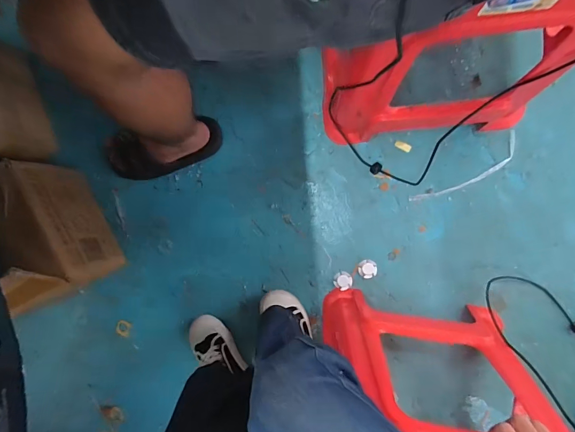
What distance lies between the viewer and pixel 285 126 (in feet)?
2.774

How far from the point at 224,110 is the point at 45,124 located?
1.459 feet

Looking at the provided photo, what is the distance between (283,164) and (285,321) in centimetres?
35.8

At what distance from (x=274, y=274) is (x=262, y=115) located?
14.38 inches

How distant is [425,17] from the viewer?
30.9 cm

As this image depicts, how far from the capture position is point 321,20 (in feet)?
0.925

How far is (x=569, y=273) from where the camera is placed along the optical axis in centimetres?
76.3

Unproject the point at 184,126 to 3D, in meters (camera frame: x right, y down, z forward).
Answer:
(-0.157, -0.135, 0.560)

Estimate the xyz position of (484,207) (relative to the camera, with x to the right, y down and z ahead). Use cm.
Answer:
(42.0, -1.9, 78.6)

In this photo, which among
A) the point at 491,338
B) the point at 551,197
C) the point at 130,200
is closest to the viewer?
the point at 491,338

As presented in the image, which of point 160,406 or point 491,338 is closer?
point 491,338

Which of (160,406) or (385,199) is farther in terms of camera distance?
(160,406)

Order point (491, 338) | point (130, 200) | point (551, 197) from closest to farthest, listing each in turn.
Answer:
1. point (491, 338)
2. point (551, 197)
3. point (130, 200)

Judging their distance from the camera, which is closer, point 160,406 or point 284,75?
point 284,75

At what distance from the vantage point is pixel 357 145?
2.673 ft

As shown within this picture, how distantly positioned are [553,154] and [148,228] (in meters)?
0.903

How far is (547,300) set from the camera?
77.1 centimetres

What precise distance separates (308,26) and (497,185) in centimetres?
65.6

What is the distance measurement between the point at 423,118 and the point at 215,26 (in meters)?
0.508

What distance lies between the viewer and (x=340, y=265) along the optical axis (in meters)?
0.828

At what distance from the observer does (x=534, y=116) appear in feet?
2.509

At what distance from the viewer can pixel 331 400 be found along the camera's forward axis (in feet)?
1.146

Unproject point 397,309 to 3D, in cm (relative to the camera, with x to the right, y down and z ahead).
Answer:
(24.0, 20.5, 80.8)
